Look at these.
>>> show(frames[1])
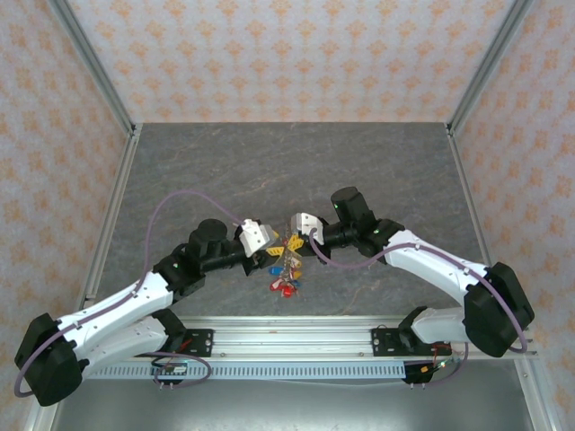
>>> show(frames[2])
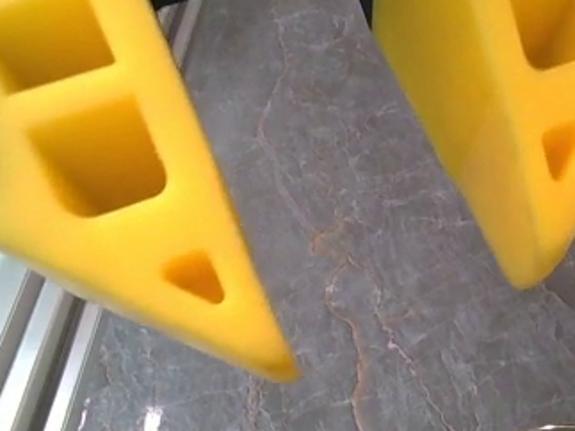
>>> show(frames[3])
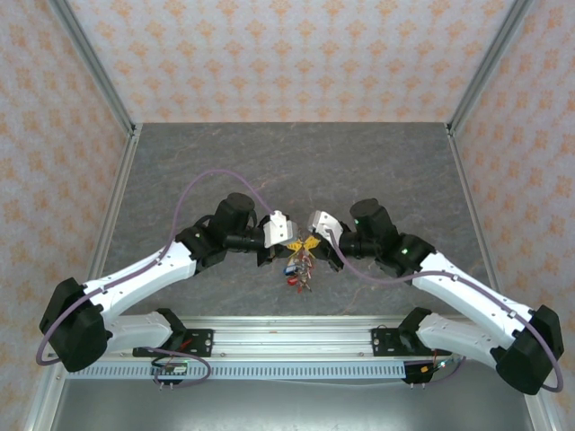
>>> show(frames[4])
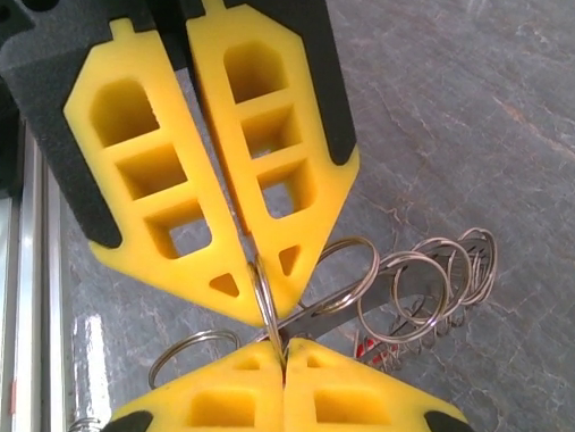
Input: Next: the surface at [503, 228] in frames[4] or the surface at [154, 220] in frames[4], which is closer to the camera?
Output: surface at [154, 220] in frames[4]
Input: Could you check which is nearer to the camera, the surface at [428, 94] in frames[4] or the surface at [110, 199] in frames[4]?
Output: surface at [110, 199] in frames[4]
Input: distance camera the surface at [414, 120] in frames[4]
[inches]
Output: 15.5
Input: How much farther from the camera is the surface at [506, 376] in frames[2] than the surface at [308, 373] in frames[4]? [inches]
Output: 7.9
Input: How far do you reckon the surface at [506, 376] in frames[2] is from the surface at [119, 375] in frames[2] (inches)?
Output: 6.3
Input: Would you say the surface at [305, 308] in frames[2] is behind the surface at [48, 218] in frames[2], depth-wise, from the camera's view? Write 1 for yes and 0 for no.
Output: 1
